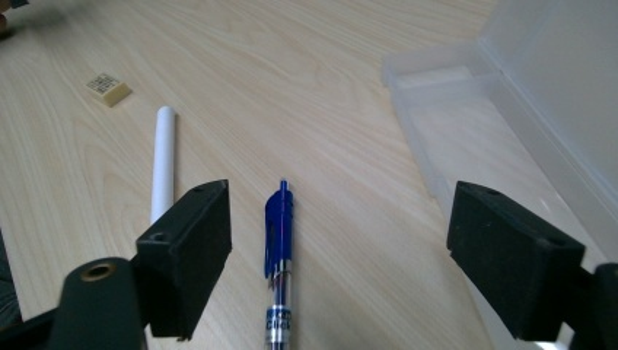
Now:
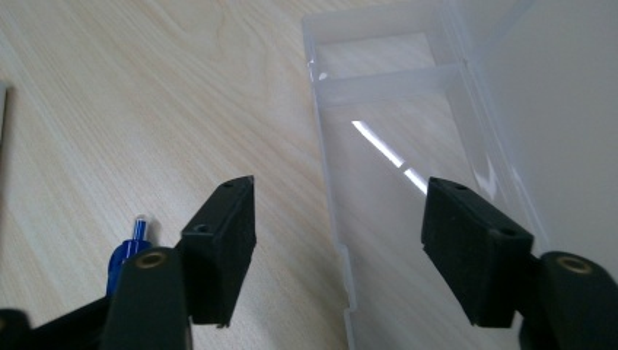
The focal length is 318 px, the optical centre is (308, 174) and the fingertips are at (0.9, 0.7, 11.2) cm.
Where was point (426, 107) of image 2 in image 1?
[476, 105]
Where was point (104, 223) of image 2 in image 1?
[253, 190]
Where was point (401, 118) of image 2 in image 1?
[460, 113]
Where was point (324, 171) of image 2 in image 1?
[411, 147]
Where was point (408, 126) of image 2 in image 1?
[466, 117]
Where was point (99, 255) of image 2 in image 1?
[252, 209]
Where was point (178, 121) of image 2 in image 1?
[297, 126]
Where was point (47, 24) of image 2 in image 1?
[195, 78]
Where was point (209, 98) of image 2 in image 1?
[317, 112]
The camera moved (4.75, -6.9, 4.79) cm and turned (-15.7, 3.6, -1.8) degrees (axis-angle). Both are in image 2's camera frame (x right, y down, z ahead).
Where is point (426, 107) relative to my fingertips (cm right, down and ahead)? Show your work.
Match in image 1: (476, 105)
Lens distortion: small
Without the rotation = (476, 105) rotated by (15.7, -3.6, 1.8) degrees = (470, 15)
Parallax in y = 15 − 107 = -92 px
Pixels from centre = 15 − 174 = -159 px
Depth = (focal length × move down − pixels from centre × move ahead) / parallax = (318 × (-6.9) − (-159) × 4.79) / (-92) = (-2194.2 − (-761.61)) / (-92) = -1432.59 / (-92) = 15.6 cm
Right of the camera = (x − centre x) × depth / focal length = (426 − 308) × 15.6 / 318 = 5.8 cm
Down from the camera = (y − centre y) × depth / focal length = (107 − 174) × 15.6 / 318 = -3.3 cm
From the fingertips = (right, down, depth) − fingertips = (5.8, -3.3, 15.6) − (0.9, 0.7, 11.2) = (4.9, -4.0, 4.4) cm
Between the fingers? no
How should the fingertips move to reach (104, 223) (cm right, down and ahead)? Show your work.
Match in image 1: (253, 190)
Lens distortion: small
Without the rotation = (253, 190) rotated by (15.7, -3.6, 1.8) degrees = (231, 99)
Parallax in x = 231 − 104 = 127 px
Pixels from centre = 231 − 308 = -77 px
Depth = (focal length × move right − pixels from centre × move ahead) / parallax = (318 × 4.75 − (-77) × 4.79) / 127 = (1510.5 − (-368.83)) / 127 = 1879.33 / 127 = 14.8 cm
Right of the camera = (x − centre x) × depth / focal length = (104 − 308) × 14.8 / 318 = -9.5 cm
Down from the camera = (y − centre y) × depth / focal length = (223 − 174) × 14.8 / 318 = 2.3 cm
From the fingertips = (right, down, depth) − fingertips = (-9.5, 2.3, 14.8) − (0.9, 0.7, 11.2) = (-10.4, 1.6, 3.6) cm
Between the fingers? no
